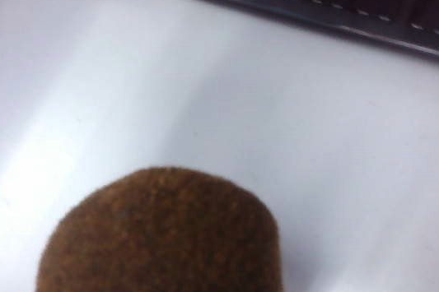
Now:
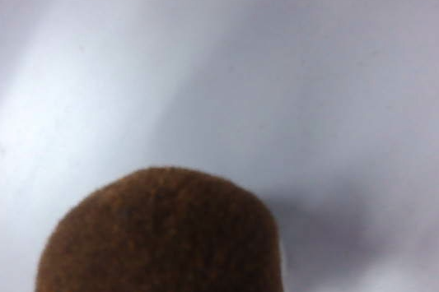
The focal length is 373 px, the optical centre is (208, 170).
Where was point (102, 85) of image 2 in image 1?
[95, 145]
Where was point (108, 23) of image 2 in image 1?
[100, 98]
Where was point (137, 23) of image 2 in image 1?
[123, 98]
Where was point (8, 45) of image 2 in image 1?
[17, 117]
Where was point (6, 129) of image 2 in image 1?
[12, 184]
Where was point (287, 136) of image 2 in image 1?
[242, 179]
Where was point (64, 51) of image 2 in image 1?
[64, 120]
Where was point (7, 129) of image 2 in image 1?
[13, 184]
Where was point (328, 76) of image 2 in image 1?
[269, 134]
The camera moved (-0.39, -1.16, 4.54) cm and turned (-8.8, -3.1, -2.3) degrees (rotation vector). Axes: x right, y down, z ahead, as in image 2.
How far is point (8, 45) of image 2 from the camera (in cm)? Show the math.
In image 1: (17, 117)
Lens distortion: small
Without the rotation = (17, 117) rotated by (8.8, 3.1, 2.3) degrees = (39, 52)
Disparity in x = 39 - 8 = 31 px
Pixels from centre = 39 - 208 = -169 px
Depth = (focal length * move right - pixels from centre * move ahead) / disparity = (373 * (-0.39) - (-169) * 4.54) / 31 = (-145.47 - (-767.26)) / 31 = 621.79 / 31 = 20.1 cm
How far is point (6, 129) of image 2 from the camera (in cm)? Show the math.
In image 1: (12, 184)
Lens distortion: small
Without the rotation = (12, 184) rotated by (8.8, 3.1, 2.3) degrees = (36, 120)
Disparity in x = 36 - 6 = 30 px
Pixels from centre = 36 - 208 = -172 px
Depth = (focal length * move right - pixels from centre * move ahead) / disparity = (373 * (-0.39) - (-172) * 4.54) / 30 = (-145.47 - (-780.88)) / 30 = 635.41 / 30 = 21.2 cm
